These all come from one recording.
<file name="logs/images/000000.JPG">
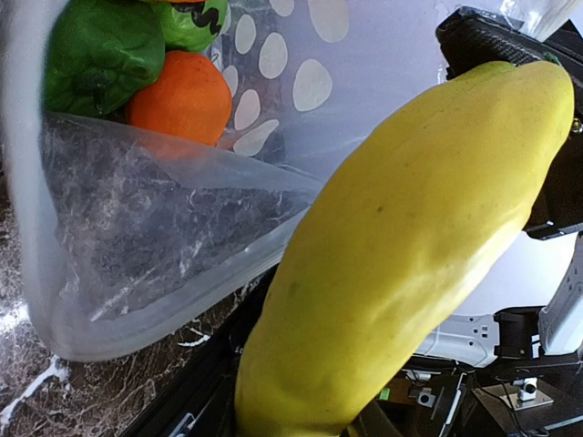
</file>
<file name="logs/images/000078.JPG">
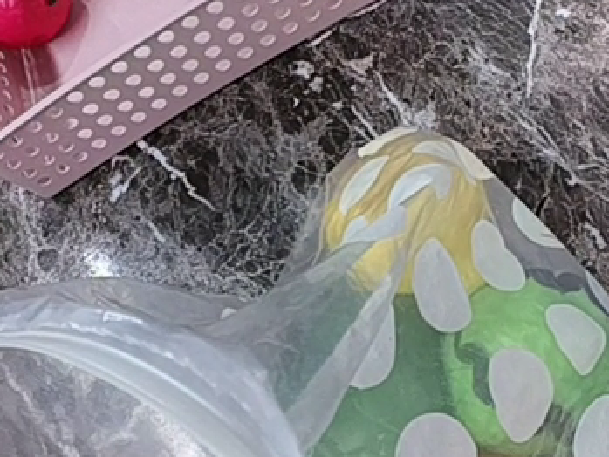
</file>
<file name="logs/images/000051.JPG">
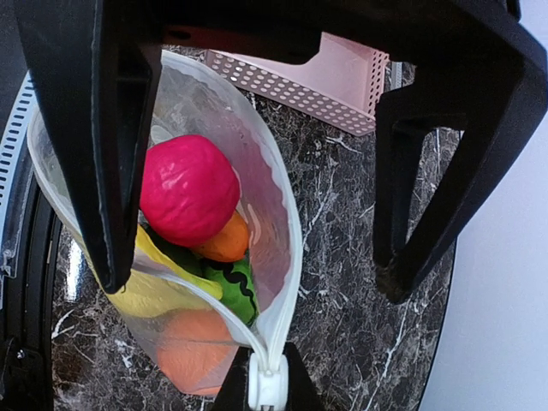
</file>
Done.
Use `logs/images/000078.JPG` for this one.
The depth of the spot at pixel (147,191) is 35 centimeters.
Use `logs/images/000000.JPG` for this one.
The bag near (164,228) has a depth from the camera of 26 centimeters.
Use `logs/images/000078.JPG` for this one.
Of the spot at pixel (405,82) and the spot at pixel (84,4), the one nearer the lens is the spot at pixel (405,82).
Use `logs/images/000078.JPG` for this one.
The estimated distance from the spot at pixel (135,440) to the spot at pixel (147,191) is 15 centimeters.
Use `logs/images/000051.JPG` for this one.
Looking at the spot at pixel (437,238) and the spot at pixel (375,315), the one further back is the spot at pixel (375,315).
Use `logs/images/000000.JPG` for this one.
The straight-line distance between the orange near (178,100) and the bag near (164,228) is 13 centimeters.
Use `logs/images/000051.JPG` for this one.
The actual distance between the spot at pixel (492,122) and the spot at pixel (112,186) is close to 8 centimeters.
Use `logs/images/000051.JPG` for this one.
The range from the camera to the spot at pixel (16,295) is 28 centimeters.
